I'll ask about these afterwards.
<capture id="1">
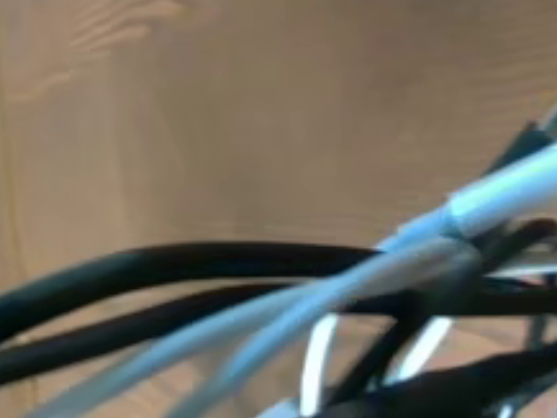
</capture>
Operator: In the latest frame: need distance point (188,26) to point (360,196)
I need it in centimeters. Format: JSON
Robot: {"answer_cm": 18.9}
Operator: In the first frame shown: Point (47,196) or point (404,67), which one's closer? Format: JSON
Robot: {"answer": "point (404,67)"}
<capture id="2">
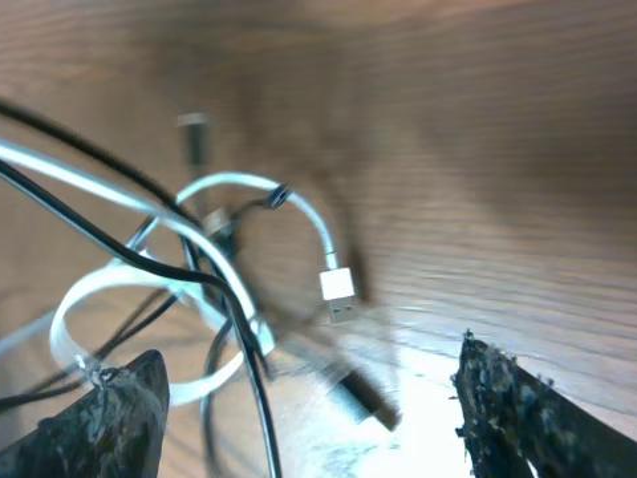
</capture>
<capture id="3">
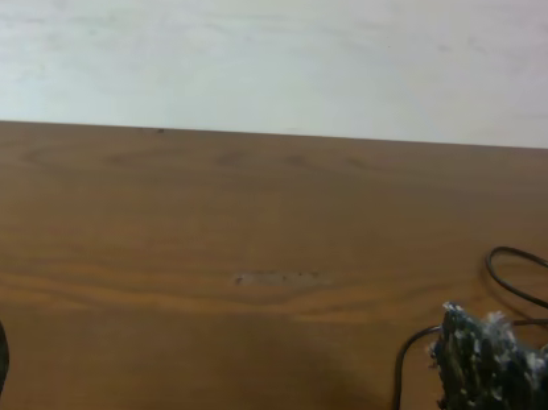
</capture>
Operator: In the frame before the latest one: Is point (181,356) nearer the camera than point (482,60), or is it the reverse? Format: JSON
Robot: {"answer": "point (482,60)"}
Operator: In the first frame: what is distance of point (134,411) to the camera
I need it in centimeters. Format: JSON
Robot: {"answer_cm": 65.9}
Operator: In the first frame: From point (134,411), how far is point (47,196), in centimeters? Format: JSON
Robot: {"answer_cm": 26.2}
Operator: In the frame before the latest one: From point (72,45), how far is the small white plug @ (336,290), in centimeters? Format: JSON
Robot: {"answer_cm": 32.4}
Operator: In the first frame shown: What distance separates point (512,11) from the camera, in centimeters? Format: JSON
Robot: {"answer_cm": 27.7}
